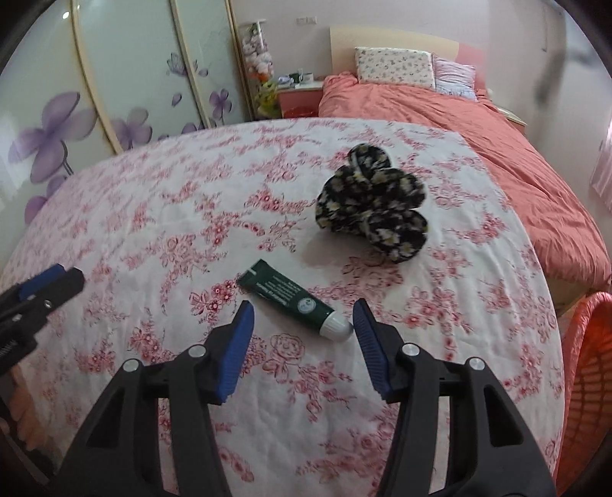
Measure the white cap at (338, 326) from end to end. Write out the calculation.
Real span ≈ 1.4 cm
Endpoints: (327, 338), (346, 319)
Span in the image = √((346 − 327)² + (338 − 319)²) = 27 px
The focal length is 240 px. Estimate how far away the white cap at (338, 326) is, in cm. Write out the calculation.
Depth = focal length × real span / span in the image = 240 × 1.4 / 27 = 12.4 cm
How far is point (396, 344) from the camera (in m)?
0.081
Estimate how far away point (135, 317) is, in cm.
14.3
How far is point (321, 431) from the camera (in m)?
0.093
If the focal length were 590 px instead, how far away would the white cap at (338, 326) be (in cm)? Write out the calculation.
Depth = focal length × real span / span in the image = 590 × 1.4 / 27 = 30.6 cm
